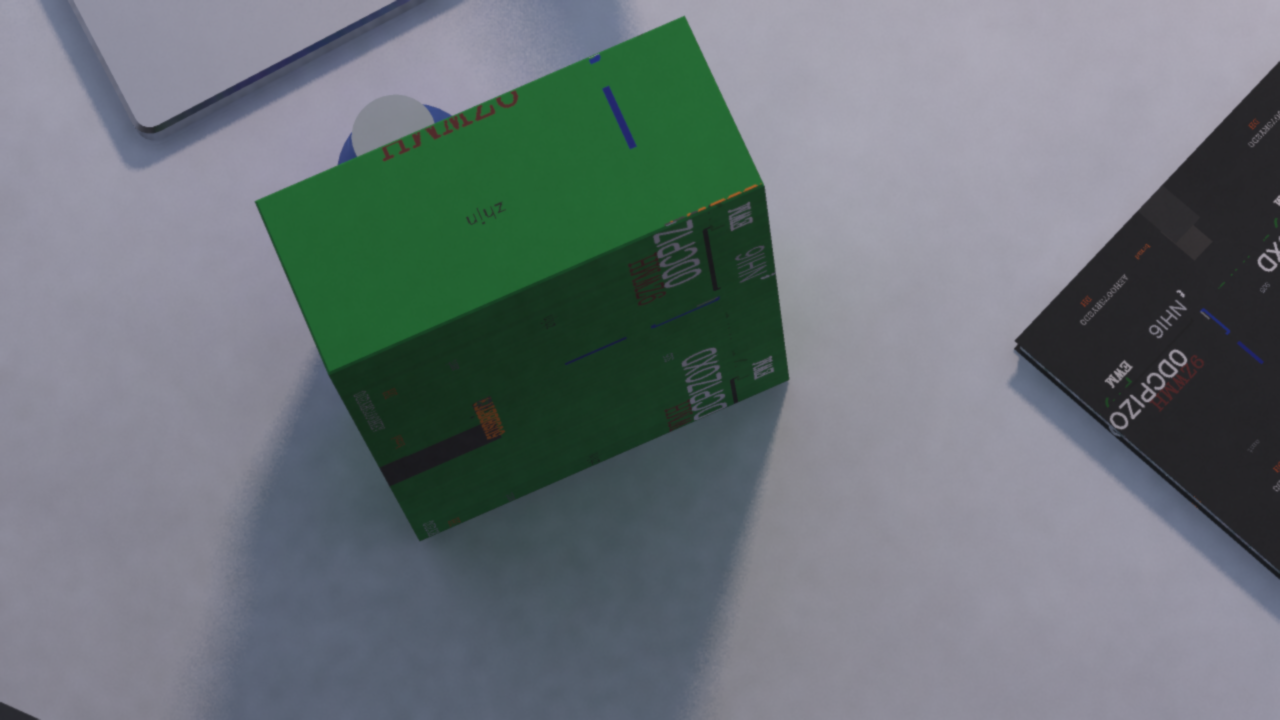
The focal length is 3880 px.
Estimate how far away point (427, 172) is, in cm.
125.8
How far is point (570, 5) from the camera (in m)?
1.52
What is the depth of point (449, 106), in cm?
151.3
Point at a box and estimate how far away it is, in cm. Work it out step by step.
Position in the image: (540, 278)
Endpoints: (328, 375), (764, 186)
Size in pixels = √((764 - 328)² + (375 - 186)²) = 475 px
Actual size ≈ 15.3 cm
Depth = focal length × actual size / size in pixels = 3880 × 15.3 / 475 = 125.0 cm
